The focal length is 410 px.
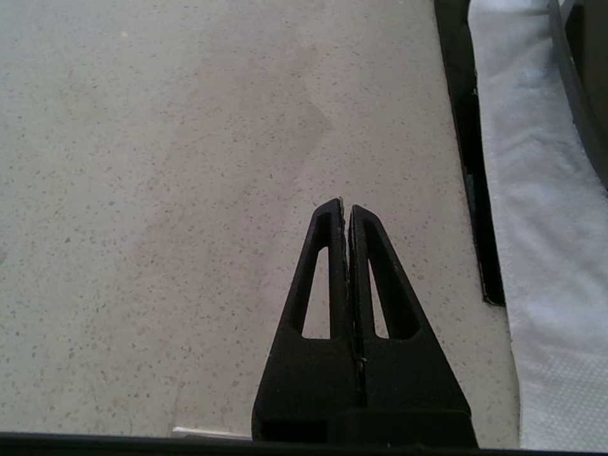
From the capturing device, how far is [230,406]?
0.266m

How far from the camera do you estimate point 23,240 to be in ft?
1.064

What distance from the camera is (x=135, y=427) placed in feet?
0.843

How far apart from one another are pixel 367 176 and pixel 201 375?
21.5 cm

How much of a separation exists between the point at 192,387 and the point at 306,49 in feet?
1.219

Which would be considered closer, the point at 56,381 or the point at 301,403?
the point at 301,403

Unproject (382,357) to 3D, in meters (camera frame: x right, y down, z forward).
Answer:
(0.015, 0.025, 0.081)

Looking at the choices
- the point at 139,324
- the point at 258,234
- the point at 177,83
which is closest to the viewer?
the point at 139,324

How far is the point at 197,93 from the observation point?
419 mm

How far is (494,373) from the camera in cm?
28.3

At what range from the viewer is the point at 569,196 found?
13.82 inches

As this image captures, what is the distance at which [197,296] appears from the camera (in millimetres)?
305

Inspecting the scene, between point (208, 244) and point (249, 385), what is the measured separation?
114 mm

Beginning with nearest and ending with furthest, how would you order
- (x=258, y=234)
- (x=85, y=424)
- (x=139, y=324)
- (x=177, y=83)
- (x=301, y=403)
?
(x=301, y=403), (x=85, y=424), (x=139, y=324), (x=258, y=234), (x=177, y=83)

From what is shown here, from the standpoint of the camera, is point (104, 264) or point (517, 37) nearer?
point (104, 264)

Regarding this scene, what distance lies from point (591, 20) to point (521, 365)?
0.870ft

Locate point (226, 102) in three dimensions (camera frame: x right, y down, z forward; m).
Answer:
(-0.078, -0.126, 0.414)

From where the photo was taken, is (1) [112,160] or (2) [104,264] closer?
(2) [104,264]

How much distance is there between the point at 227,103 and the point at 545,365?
0.355 meters

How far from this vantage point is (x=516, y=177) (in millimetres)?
365

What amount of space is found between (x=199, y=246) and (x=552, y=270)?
0.276 m

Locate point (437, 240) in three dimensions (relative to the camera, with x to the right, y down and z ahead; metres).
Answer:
(0.109, 0.011, 0.337)

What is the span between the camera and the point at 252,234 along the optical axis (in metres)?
0.334
